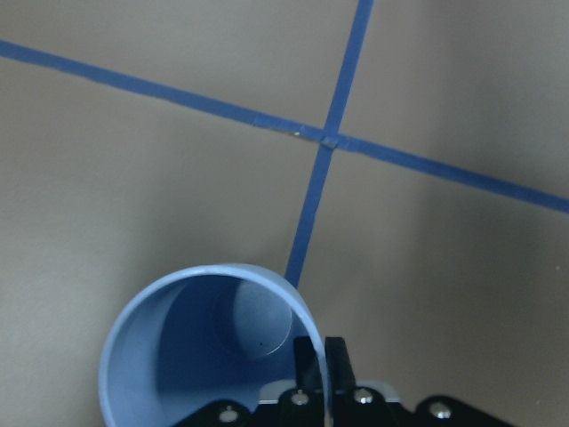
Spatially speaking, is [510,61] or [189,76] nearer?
[189,76]

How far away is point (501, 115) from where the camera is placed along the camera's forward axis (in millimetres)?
287

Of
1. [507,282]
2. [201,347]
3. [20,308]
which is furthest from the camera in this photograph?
[507,282]

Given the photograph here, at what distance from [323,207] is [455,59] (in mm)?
141

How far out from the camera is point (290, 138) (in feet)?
0.885

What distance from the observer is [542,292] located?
0.281 meters

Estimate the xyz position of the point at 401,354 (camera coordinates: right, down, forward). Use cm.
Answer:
(7.4, 9.0, 26.7)

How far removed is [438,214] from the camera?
0.277 metres

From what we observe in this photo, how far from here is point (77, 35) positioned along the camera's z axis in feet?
0.851

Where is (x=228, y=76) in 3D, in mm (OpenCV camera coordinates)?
(-38, -90, 268)

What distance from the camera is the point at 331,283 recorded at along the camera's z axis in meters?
0.266

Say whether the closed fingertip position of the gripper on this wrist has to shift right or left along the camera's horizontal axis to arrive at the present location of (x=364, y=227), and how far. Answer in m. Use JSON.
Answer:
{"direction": "right", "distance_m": 0.039}

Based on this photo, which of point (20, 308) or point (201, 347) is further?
point (20, 308)

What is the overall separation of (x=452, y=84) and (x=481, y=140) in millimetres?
43

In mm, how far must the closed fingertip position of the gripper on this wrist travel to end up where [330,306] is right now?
106

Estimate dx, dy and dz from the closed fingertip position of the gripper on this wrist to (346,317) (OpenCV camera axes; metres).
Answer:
(0.026, 0.008, 0.105)

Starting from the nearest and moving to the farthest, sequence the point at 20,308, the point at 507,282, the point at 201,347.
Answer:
the point at 201,347, the point at 20,308, the point at 507,282

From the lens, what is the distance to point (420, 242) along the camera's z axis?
0.274m

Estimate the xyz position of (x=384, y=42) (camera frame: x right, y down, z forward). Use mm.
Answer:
(67, -118, 281)

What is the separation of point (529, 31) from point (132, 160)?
0.950 ft

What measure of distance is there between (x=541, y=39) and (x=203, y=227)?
273 mm

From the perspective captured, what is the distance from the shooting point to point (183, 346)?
20.3 cm

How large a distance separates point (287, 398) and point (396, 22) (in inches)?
10.25

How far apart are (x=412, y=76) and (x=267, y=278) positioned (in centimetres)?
20.0

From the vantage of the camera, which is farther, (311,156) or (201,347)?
(311,156)

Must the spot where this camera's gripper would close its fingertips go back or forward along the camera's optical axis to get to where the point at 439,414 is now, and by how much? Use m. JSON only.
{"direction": "back", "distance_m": 0.058}

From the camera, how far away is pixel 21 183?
25.0 cm
